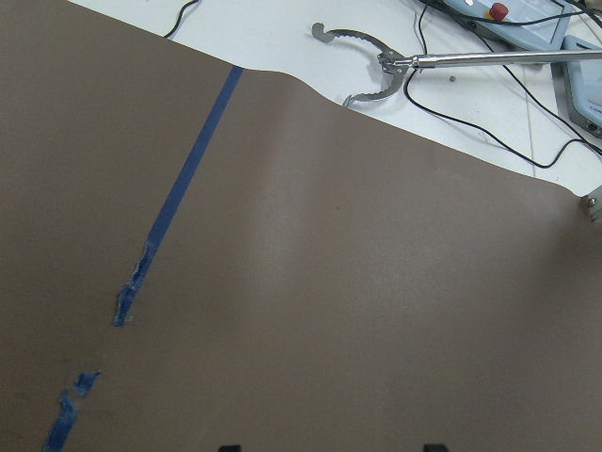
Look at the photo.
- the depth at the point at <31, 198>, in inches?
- Maybe 11.4 in.
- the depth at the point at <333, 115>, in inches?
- Maybe 16.0 in.
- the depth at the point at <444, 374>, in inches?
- Maybe 12.1 in.
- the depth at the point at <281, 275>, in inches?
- Maybe 12.2 in.
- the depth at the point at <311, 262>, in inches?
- Maybe 12.7 in.
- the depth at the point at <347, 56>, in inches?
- Maybe 24.7 in.
